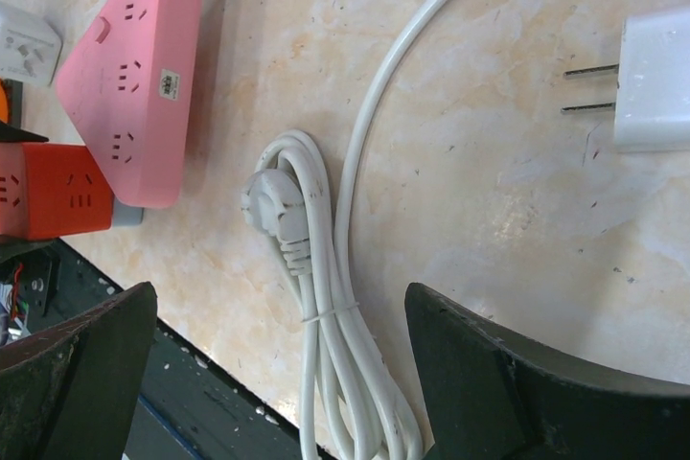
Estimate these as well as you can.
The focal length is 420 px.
Would you disagree or agree with calling it a mistake to say the red cube socket is left of the gripper from the camera's view?
Options: agree | disagree
disagree

A scanner reads this picture one horizontal line at a time, beginning with the bottom line. Which of the red cube socket or the pink triangular power strip does it reach first?
Options: the red cube socket | the pink triangular power strip
the red cube socket

Suppose the image is rotated 180 degrees. Which of the red cube socket or the pink triangular power strip would end up nearer the top edge?
Options: the red cube socket | the pink triangular power strip
the red cube socket

